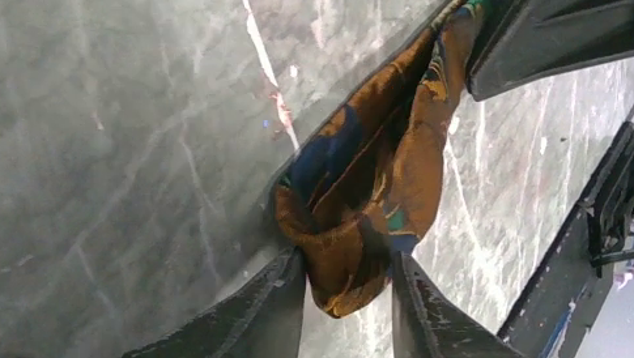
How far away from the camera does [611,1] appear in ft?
0.661

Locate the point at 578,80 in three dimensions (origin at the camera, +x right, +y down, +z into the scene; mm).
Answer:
(165, -62, 344)

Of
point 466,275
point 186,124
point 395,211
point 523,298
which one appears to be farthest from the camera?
point 523,298

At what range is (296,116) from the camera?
0.167 meters

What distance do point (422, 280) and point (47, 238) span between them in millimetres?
77

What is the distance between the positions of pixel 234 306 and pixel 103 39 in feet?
0.208

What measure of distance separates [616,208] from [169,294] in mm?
387

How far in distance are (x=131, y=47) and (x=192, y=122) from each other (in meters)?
0.023

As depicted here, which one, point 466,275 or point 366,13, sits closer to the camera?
point 366,13

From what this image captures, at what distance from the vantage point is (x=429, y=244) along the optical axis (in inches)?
9.25

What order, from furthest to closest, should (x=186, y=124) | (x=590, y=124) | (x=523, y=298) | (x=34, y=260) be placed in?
(x=590, y=124)
(x=523, y=298)
(x=186, y=124)
(x=34, y=260)

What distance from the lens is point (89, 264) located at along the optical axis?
127 mm

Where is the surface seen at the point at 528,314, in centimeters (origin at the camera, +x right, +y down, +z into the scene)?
(13.1, 8.3, 33.4)

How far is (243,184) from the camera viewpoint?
156mm

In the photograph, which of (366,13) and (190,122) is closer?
(190,122)

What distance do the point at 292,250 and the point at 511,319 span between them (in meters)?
0.223

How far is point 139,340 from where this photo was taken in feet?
0.455

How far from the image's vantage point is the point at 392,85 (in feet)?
0.640

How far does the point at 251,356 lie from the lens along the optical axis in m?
0.083

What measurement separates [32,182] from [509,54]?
0.563ft

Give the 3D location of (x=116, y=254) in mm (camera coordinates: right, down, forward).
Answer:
(-45, 17, 132)

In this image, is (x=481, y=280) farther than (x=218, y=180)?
Yes

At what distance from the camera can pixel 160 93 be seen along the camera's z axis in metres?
0.135
